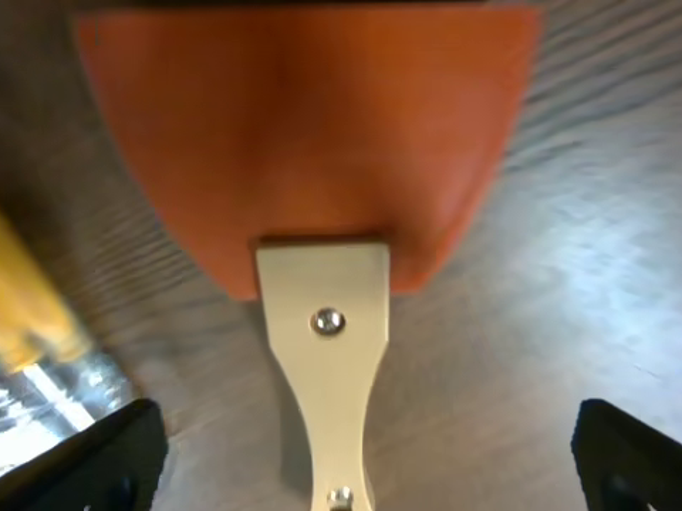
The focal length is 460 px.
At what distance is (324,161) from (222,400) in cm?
9.6

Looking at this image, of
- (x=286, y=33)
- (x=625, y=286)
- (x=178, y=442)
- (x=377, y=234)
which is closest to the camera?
(x=286, y=33)

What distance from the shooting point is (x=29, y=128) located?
12.0cm

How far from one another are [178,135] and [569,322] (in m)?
0.131

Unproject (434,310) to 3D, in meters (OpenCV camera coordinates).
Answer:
(0.030, 0.017, 0.146)

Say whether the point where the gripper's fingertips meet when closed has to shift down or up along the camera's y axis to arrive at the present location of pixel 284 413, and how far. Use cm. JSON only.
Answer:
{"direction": "down", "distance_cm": 2.2}

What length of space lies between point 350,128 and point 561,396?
127 mm

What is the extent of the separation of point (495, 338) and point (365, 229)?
67mm

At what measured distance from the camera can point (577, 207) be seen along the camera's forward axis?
0.432ft

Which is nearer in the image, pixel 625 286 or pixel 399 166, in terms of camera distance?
pixel 399 166

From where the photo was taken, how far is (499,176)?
127 millimetres

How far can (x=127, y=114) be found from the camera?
4.17 inches

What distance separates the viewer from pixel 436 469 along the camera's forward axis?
0.180 metres

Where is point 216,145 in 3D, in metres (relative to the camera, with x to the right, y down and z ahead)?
(-0.029, -0.026, 0.108)

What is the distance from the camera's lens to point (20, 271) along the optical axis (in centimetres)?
12.7

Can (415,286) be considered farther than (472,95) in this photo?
Yes

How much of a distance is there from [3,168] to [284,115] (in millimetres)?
78

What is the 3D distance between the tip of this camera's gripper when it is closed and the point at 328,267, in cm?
4.1

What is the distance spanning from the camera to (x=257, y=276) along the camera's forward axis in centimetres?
12.3

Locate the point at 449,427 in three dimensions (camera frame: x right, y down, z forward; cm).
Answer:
(4.1, 6.4, 17.0)

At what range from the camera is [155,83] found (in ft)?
0.337

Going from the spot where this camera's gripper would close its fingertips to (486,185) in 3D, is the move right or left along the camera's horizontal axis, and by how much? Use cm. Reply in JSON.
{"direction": "right", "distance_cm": 3.3}

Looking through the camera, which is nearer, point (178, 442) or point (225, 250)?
point (225, 250)

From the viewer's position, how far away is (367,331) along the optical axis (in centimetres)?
12.9

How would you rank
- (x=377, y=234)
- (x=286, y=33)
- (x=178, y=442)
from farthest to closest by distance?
(x=178, y=442), (x=377, y=234), (x=286, y=33)

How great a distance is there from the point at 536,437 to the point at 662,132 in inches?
4.62

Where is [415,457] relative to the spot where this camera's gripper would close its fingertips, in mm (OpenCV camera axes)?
(24, 44, 82)
